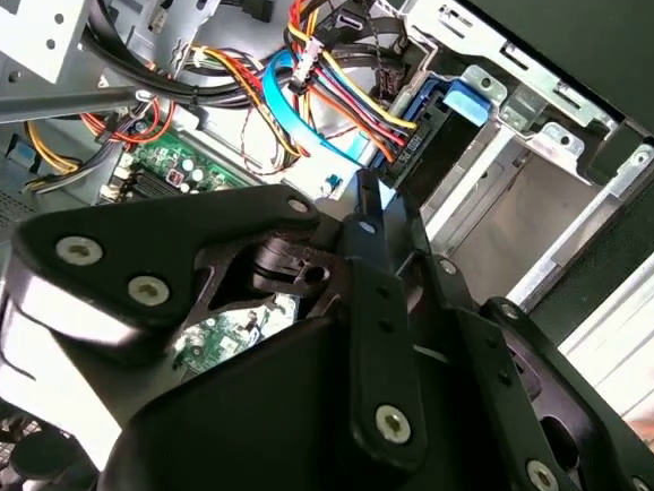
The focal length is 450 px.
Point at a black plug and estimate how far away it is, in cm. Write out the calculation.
Position in the image: (256, 7)
Edges: (242, 4), (272, 12)
Apparent size = √((272 - 242)² + (12 - 4)²) = 31 px
Physical size ≈ 2.0 cm
Distance = focal length · physical size / apparent size = 450 · 2.0 / 31 = 29.0 cm
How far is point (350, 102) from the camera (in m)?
0.165
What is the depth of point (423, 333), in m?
0.109
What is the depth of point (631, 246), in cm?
15.7
